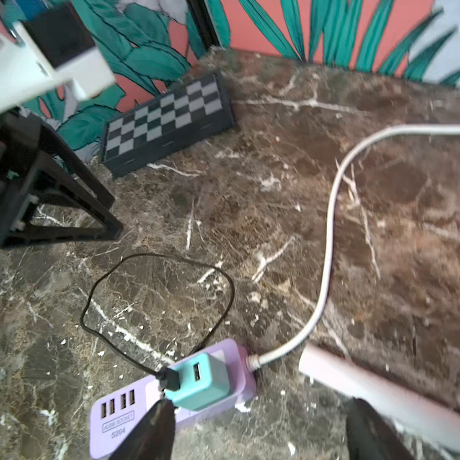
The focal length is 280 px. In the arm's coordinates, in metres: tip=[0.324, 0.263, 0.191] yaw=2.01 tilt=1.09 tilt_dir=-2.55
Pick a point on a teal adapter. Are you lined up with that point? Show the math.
Teal adapter: pixel (203, 371)
Going straight down, the gripper lands at: (317, 441)
Error right in the picture ≈ -0.073 m
Error up in the picture ≈ 0.038 m
Picture right, in the arm's axes = (cos(yaw), sin(yaw)) = (cos(2.01), sin(2.01)) = (-0.425, 0.905)
Picture up, in the arm's axes = (-sin(yaw), cos(yaw)) = (-0.905, -0.425)
Move = error right × picture right + error up × picture up = -0.073 × (-0.425, 0.905) + 0.038 × (-0.905, -0.425) = (-0.003, -0.082) m
New position = tip + move = (0.324, 0.263) + (-0.003, -0.082) = (0.321, 0.181) m
Distance to move = √((-0.003)² + (-0.082)²) = 0.082 m
Lined up (within 0.02 m)? 0.082 ≥ 0.02, so no
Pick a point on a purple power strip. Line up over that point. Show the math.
Purple power strip: pixel (114, 420)
Going straight down, the gripper lands at: (317, 441)
Error right in the picture ≈ -0.183 m
Error up in the picture ≈ 0.015 m
Picture right, in the arm's axes = (cos(yaw), sin(yaw)) = (cos(2.01), sin(2.01)) = (-0.425, 0.905)
Picture up, in the arm's axes = (-sin(yaw), cos(yaw)) = (-0.905, -0.425)
Move = error right × picture right + error up × picture up = -0.183 × (-0.425, 0.905) + 0.015 × (-0.905, -0.425) = (0.064, -0.172) m
New position = tip + move = (0.324, 0.263) + (0.064, -0.172) = (0.388, 0.091) m
Distance to move = √(0.064² + (-0.172)²) = 0.184 m
Already lined up (within 0.02 m)? 0.184 ≥ 0.02, so no
